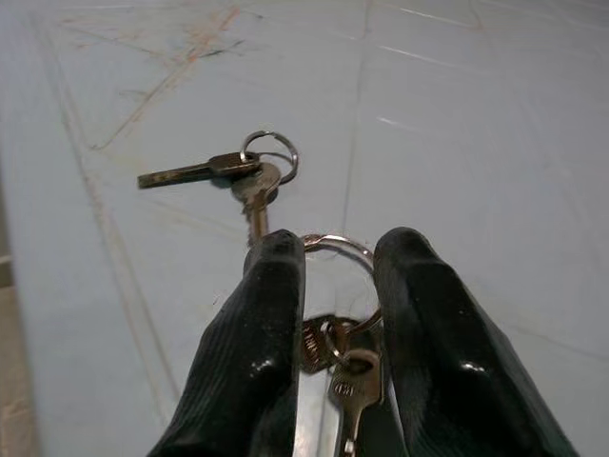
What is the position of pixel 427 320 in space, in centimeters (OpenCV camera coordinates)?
(2.1, 1.7, 6.6)

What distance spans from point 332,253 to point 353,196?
34 mm

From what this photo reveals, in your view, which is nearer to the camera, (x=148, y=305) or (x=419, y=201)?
(x=148, y=305)

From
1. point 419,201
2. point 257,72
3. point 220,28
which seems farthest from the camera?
point 220,28

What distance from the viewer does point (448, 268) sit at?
0.08 metres

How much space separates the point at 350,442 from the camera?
9.4cm

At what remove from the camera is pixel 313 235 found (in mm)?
141

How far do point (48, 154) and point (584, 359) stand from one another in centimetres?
20.7

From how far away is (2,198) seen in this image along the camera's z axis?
134 mm

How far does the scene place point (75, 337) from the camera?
0.10 metres

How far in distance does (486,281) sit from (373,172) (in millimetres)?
66

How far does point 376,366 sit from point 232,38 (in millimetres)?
231

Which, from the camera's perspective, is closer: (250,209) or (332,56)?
(250,209)

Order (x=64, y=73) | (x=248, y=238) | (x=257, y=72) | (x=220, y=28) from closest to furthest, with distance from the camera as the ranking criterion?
(x=248, y=238), (x=64, y=73), (x=257, y=72), (x=220, y=28)

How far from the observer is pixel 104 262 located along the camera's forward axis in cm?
12.2

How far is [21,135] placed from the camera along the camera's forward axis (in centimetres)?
15.8

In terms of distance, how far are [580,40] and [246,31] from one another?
1.119ft

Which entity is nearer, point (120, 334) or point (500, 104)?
point (120, 334)

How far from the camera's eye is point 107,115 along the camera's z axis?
0.18 metres

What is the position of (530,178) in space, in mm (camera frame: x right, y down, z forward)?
(115, -22, 193)

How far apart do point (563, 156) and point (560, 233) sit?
73 millimetres

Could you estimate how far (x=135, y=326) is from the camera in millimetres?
108

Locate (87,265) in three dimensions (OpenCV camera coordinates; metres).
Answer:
(-0.068, 0.013, 0.120)
